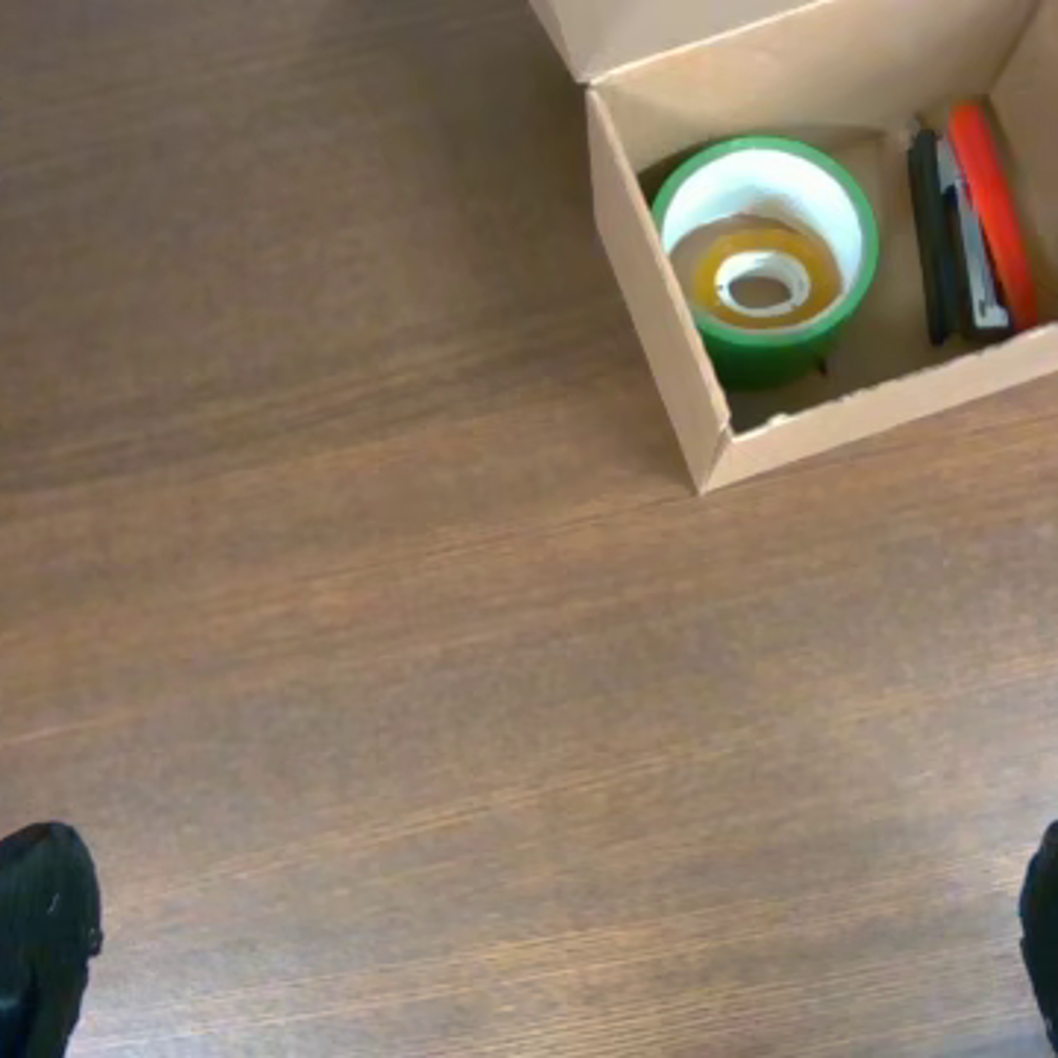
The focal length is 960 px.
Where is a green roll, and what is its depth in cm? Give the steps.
Position in the image: (759, 177)
Edges: (731, 141), (823, 361)
Size in pixels = sqrt((823 - 731)^2 + (361 - 141)^2) = 238 px
Real size ≈ 9.5 cm
Depth = focal length * real size / size in pixels = 960 * 9.5 / 238 = 38.3 cm
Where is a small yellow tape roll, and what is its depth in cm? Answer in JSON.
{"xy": [765, 239], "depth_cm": 40.9}
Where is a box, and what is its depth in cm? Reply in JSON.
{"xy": [824, 72], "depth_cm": 38.1}
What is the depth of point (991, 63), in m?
0.410
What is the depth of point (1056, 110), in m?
0.395
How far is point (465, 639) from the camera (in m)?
0.404
